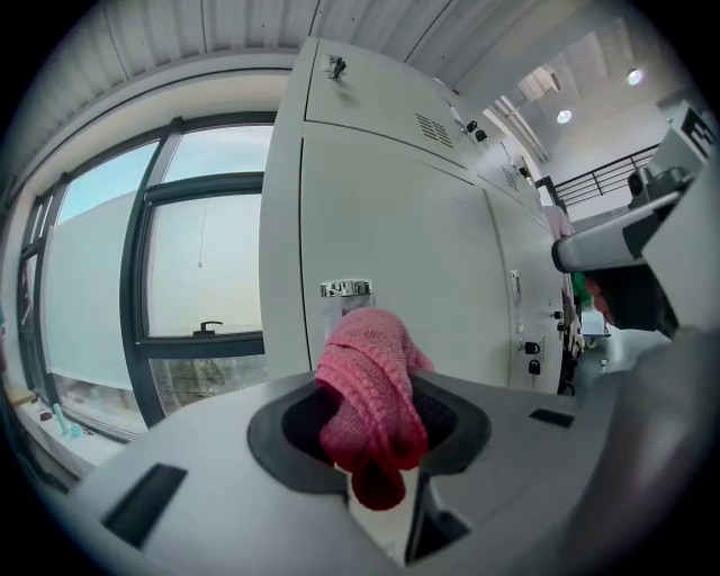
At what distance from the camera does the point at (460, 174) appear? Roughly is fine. 9 inches
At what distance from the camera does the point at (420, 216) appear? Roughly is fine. 7 inches
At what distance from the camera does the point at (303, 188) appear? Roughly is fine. 5 inches
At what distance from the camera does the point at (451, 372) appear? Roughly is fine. 6 inches
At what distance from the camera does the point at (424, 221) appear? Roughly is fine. 7 inches
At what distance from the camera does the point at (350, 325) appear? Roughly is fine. 4 inches
